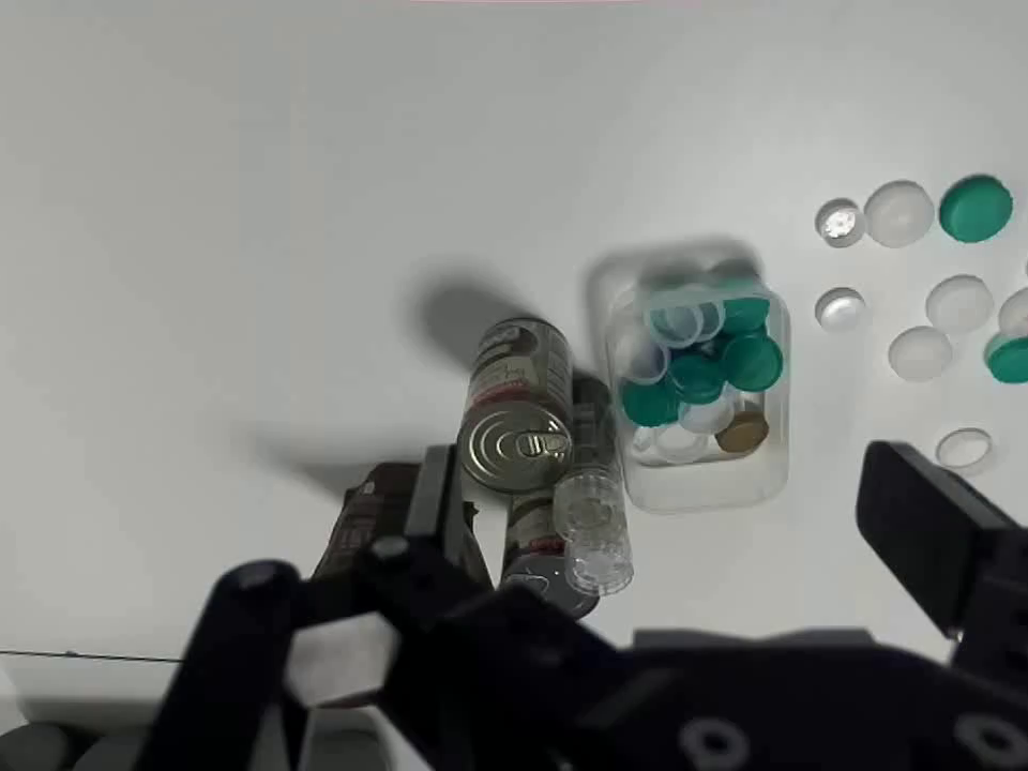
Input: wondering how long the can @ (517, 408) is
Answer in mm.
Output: 126
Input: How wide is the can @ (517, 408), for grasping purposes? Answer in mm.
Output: 66
